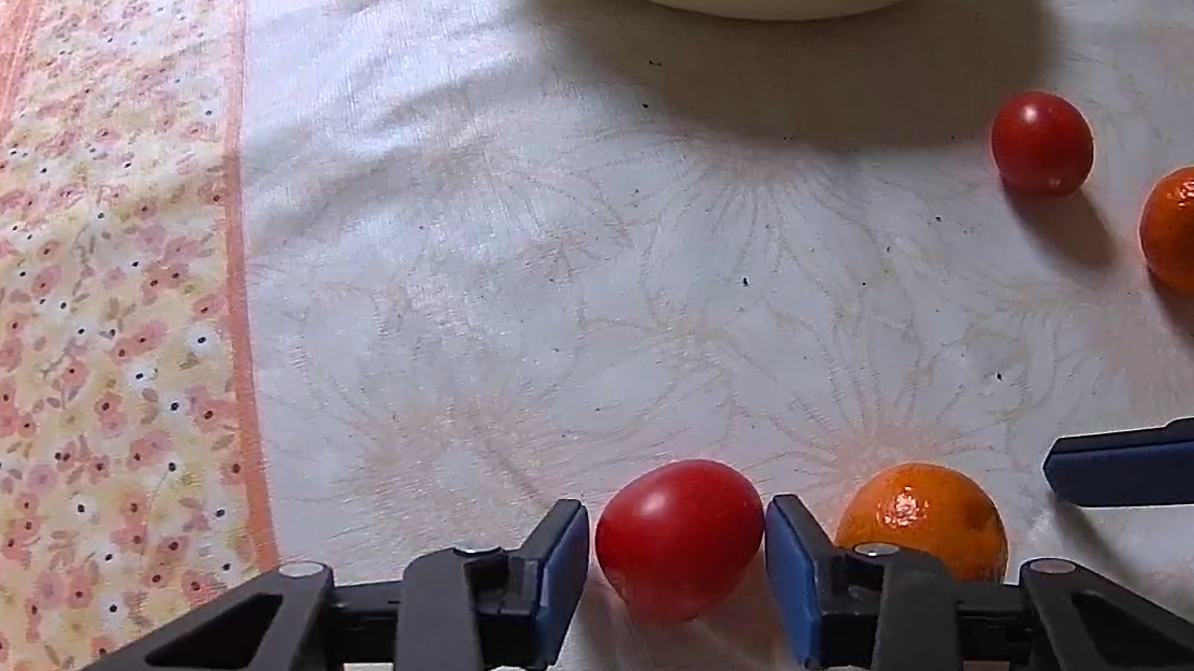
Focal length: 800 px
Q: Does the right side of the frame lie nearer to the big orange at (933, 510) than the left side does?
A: yes
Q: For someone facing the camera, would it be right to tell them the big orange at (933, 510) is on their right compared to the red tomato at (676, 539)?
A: no
